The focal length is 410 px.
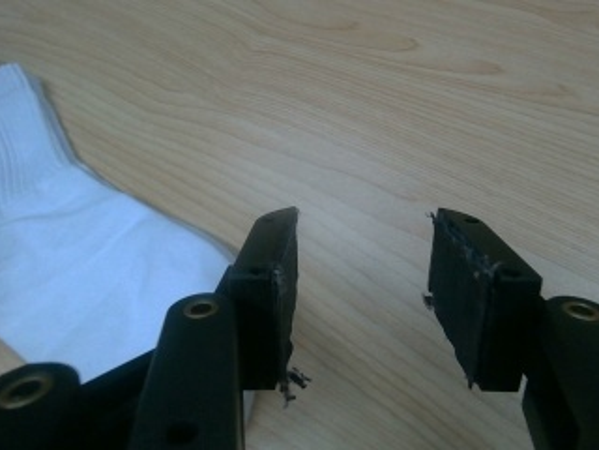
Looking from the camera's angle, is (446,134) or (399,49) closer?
(446,134)

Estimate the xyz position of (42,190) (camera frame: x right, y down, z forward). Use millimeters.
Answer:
(-140, -19, 230)

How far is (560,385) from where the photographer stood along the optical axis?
2.18 inches

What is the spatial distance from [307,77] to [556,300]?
0.20 meters

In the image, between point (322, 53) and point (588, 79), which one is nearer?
point (588, 79)

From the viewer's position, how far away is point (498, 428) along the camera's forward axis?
5.50 inches

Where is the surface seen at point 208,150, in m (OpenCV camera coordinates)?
(-0.049, -0.040, 0.225)

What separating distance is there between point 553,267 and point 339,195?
98 millimetres

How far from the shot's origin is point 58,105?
0.27 m

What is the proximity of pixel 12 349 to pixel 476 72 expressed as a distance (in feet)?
0.88

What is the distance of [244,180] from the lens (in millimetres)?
211

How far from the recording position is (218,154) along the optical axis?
0.730ft

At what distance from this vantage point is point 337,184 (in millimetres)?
200

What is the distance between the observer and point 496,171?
0.19 meters

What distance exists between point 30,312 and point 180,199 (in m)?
0.09

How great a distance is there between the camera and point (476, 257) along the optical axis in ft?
0.26

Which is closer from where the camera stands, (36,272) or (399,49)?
(36,272)

